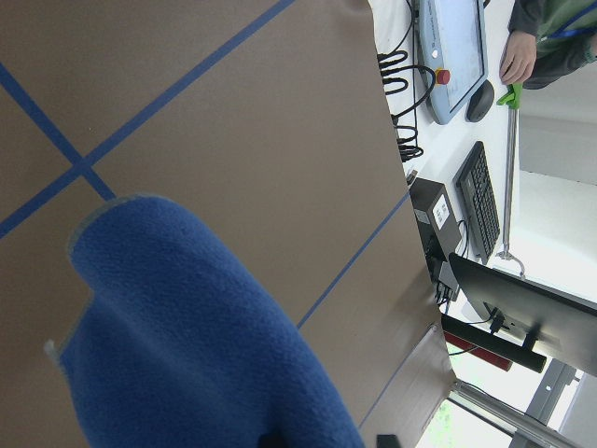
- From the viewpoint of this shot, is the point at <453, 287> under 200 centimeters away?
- yes
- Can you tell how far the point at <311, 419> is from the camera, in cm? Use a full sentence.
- The point at <311, 419> appears at a camera distance of 15.7 centimeters.
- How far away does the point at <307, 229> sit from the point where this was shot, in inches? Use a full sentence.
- The point at <307, 229> lies at roughly 24.0 inches from the camera.
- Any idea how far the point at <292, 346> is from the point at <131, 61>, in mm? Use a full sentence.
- The point at <292, 346> and the point at <131, 61> are 315 millimeters apart.
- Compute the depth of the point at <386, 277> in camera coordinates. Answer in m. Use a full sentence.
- Measured from the camera, the point at <386, 277> is 0.817 meters away.
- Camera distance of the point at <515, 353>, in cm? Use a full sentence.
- Measured from the camera, the point at <515, 353> is 102.7 centimeters away.
